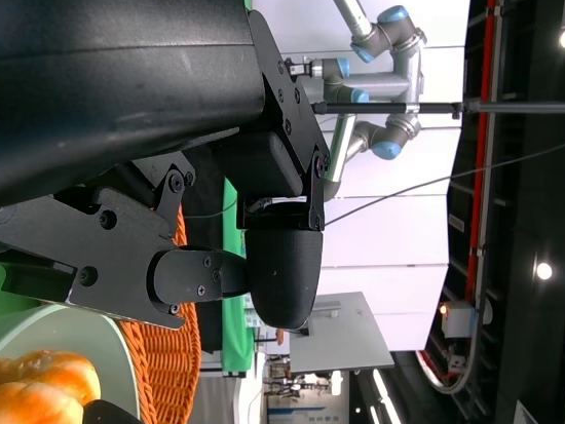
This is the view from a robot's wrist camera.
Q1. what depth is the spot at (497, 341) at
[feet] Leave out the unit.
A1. 15.4

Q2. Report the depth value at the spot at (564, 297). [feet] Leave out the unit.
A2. 11.1

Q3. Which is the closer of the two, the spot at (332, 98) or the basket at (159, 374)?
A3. basket at (159, 374)

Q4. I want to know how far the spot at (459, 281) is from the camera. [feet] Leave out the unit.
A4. 17.7

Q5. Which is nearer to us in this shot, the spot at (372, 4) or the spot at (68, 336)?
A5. spot at (68, 336)

